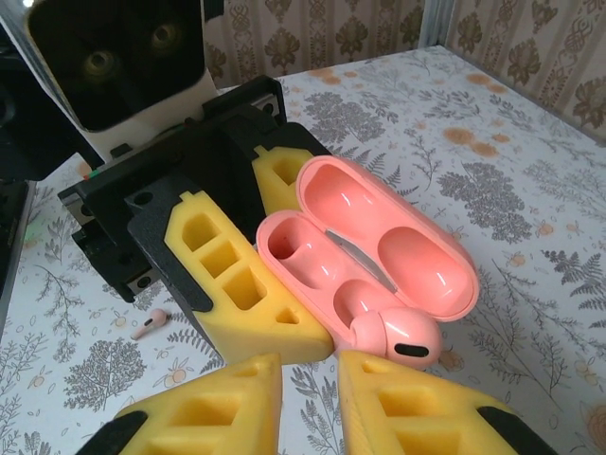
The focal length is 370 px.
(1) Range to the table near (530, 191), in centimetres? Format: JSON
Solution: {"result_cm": 42.2}
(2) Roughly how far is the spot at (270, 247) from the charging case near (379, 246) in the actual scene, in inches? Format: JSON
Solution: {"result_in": 1.3}
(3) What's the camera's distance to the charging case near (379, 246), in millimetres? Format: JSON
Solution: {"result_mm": 104}
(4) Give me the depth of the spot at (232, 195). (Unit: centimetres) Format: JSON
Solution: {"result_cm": 15.8}
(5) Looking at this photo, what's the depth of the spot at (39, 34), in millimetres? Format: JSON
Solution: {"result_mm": 76}
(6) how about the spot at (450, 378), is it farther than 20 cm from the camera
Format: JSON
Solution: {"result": true}
